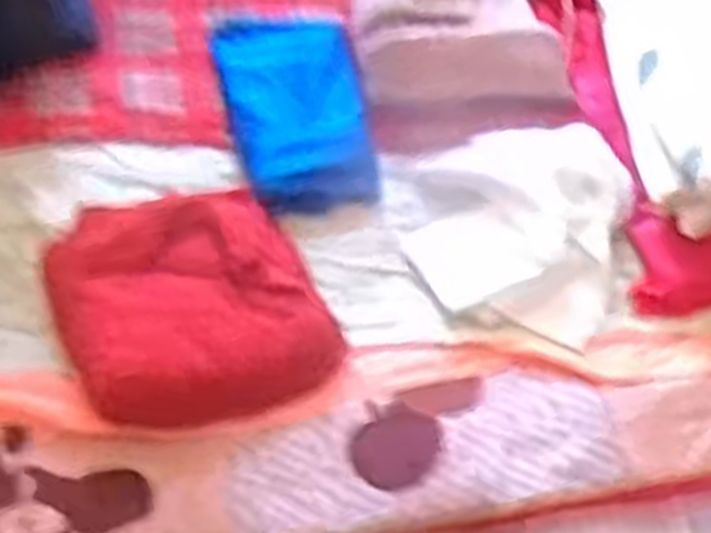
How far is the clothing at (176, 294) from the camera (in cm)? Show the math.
Opposite edges: (53, 320), (337, 322)
Real size ≈ 27.3 cm
Size in the image = √((337 − 53)² + (322 − 320)²) = 284 px
Focal length ≈ 1210 px
Depth = focal length × real size ÷ size in the image = 1210 × 27.3 ÷ 284 = 116.3 cm
